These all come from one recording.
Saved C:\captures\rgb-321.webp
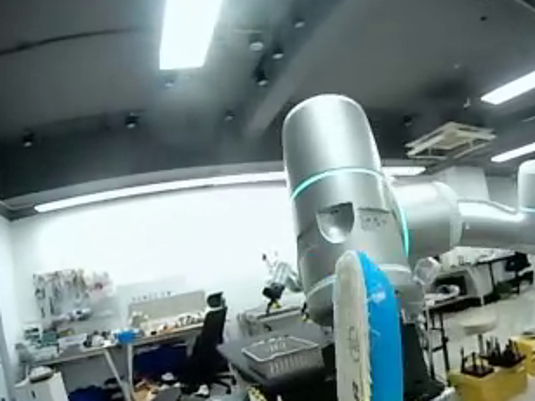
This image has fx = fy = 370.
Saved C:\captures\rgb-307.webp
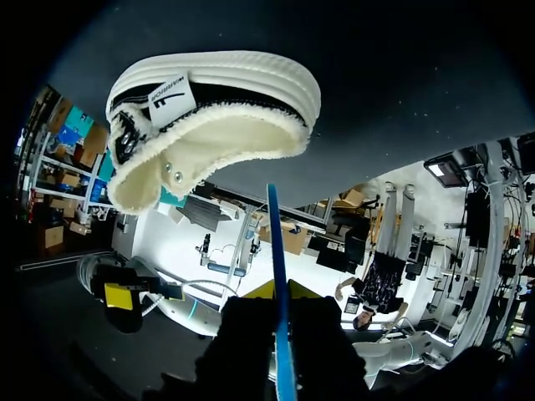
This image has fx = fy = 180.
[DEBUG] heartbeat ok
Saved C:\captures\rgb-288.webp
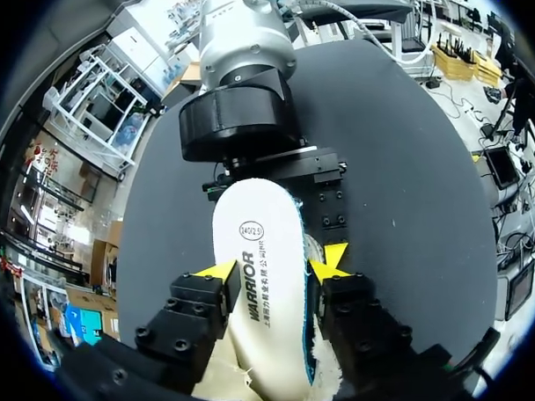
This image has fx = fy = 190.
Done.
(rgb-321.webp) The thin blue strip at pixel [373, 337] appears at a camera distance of 0.3 ft.
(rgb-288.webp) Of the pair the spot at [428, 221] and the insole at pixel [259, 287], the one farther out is the spot at [428, 221].
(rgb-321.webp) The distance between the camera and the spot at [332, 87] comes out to 15.0 ft.
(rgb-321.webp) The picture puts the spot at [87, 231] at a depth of 15.0 ft.
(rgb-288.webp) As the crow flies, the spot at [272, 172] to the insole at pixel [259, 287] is 0.3 ft.
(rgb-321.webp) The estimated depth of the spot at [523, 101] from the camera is 13.6 ft.
